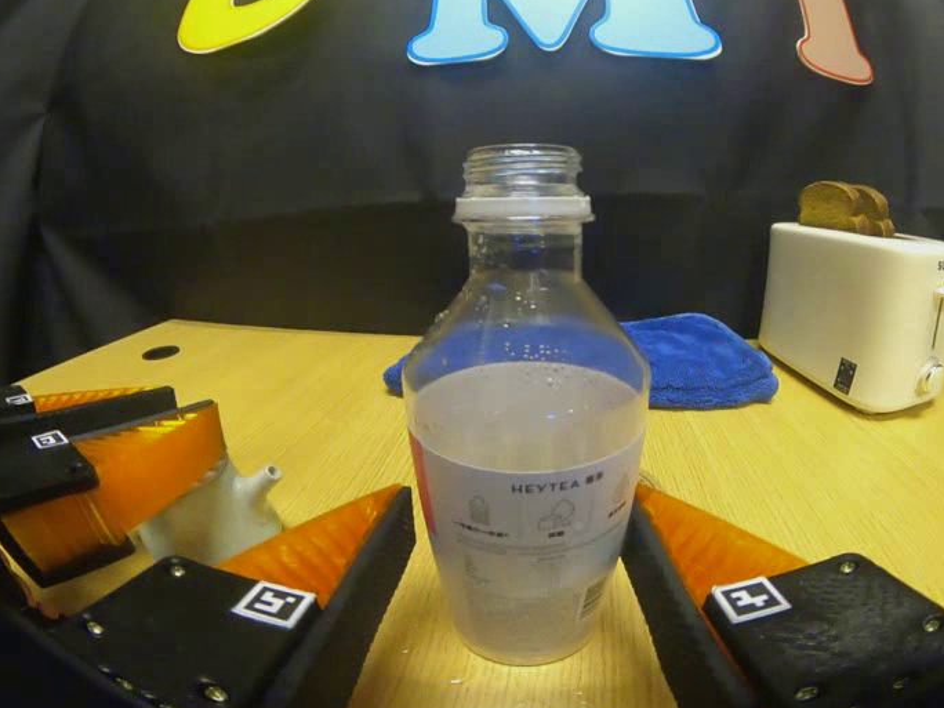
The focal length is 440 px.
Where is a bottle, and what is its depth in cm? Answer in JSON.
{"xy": [527, 367], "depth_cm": 9.5}
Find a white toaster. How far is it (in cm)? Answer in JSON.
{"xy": [866, 291], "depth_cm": 26.8}
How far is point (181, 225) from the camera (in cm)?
48.9
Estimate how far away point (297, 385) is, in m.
0.38
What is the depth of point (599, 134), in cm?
42.8
